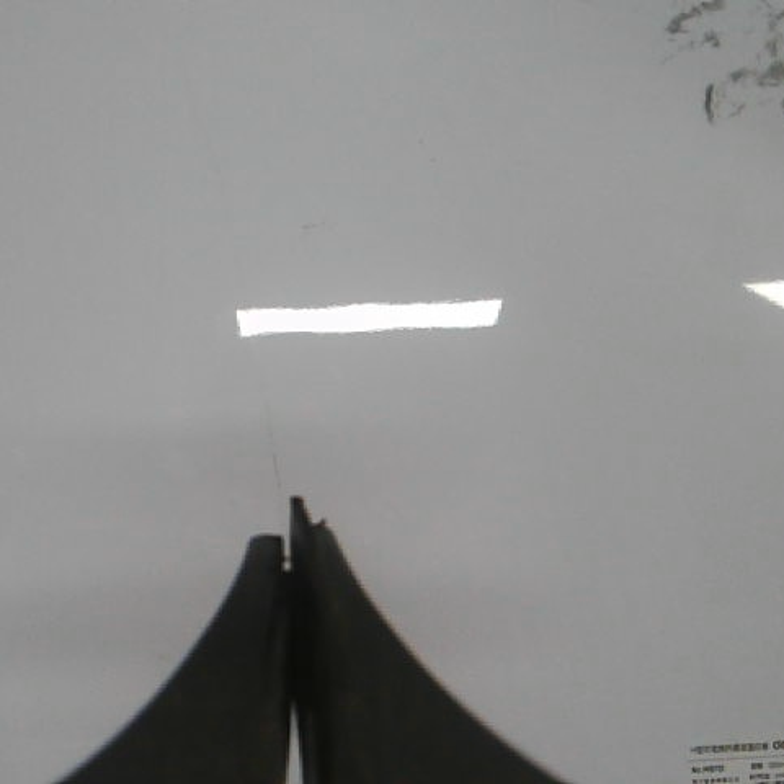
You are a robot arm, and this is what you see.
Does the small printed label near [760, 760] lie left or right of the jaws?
Right.

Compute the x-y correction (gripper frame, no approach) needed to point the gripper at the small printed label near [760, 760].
Right: 16.9 cm, down: 16.2 cm.

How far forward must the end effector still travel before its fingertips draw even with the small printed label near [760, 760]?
About 12.7 cm.

